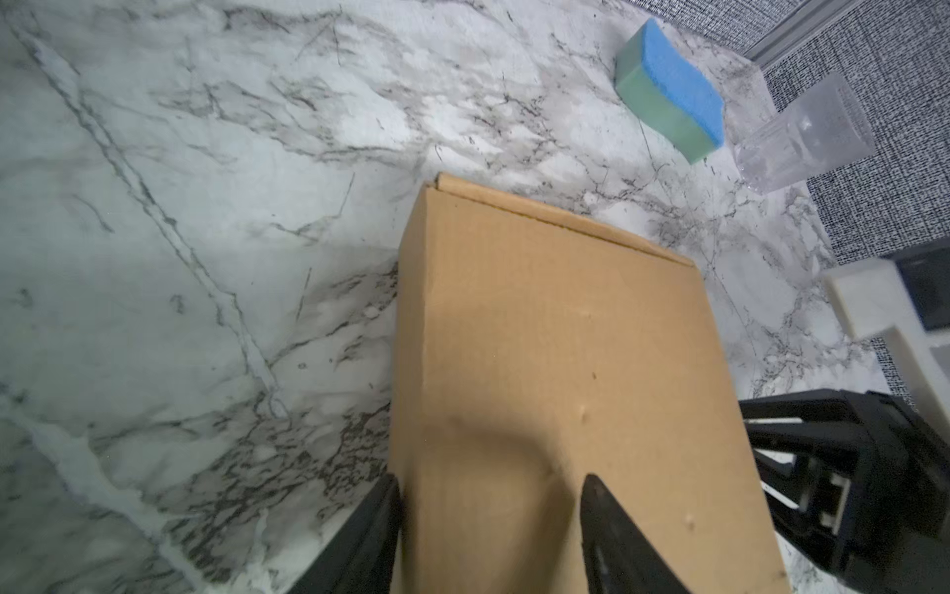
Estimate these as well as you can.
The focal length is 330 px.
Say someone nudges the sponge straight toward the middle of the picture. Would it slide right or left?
left
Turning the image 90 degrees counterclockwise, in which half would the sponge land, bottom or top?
top
